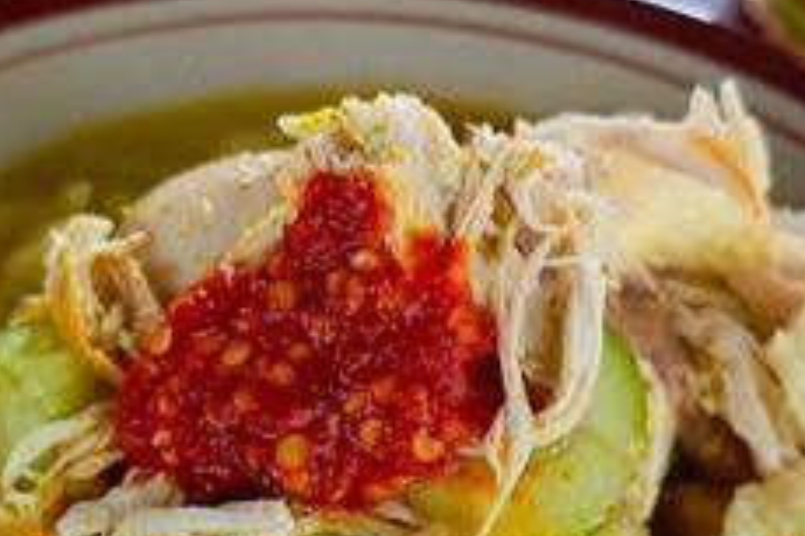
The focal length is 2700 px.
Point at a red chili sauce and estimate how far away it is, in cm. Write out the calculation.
Position in the image: (316, 362)
Endpoints: (124, 446), (470, 296)
Size in pixels = sqrt((470 - 124)^2 + (446 - 296)^2) = 377 px
Actual size ≈ 5.1 cm
Depth = focal length * actual size / size in pixels = 2700 * 5.1 / 377 = 36.5 cm
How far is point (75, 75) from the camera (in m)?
0.481
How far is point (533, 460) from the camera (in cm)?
37.6
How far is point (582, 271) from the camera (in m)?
0.376
